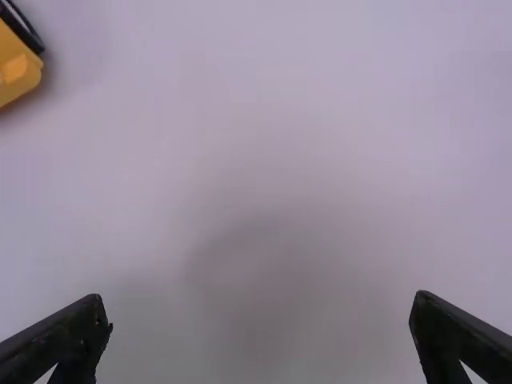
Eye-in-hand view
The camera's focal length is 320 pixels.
The side offset from the fingertips to the yellow car near (22,47) works out to 7.9 centimeters left.
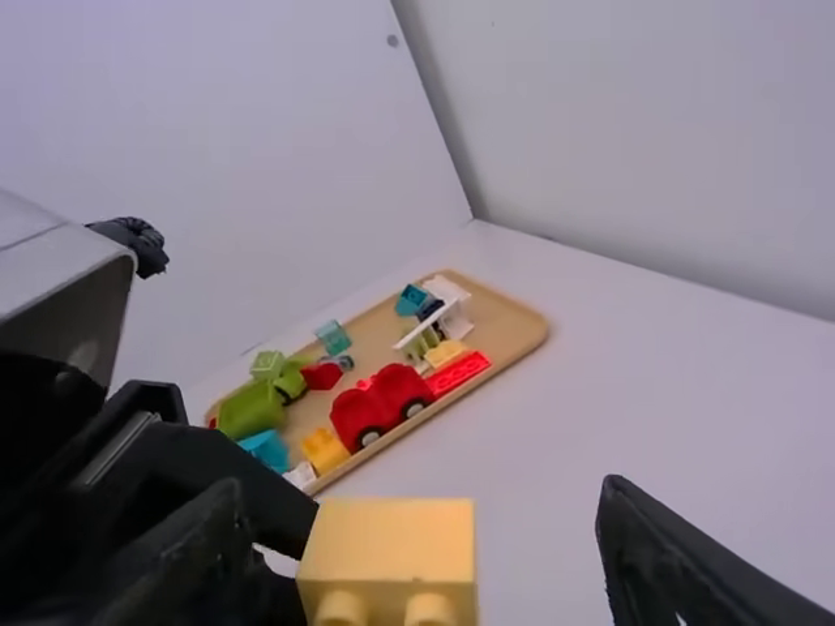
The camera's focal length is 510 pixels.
The side offset from the fingertips to the small yellow block near (322,449) works out to 9.1 centimeters left.
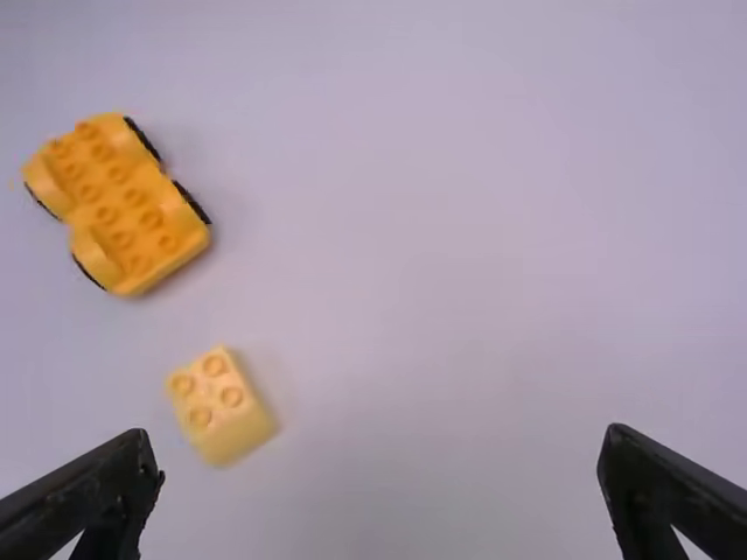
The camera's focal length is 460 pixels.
The side offset from the fingertips to the black wheel near (131,123) works out to 13.0 centimeters left.
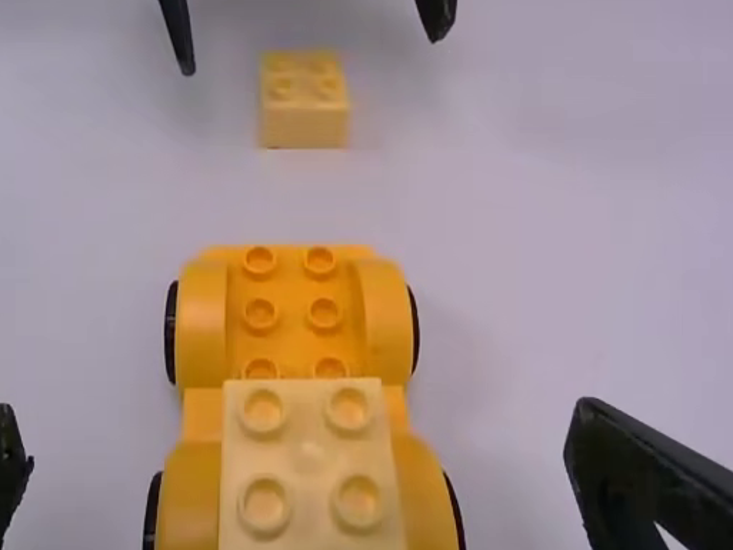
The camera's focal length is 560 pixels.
The side offset from the fingertips to the small yellow block near (305,107) works out to 0.3 centimeters right.
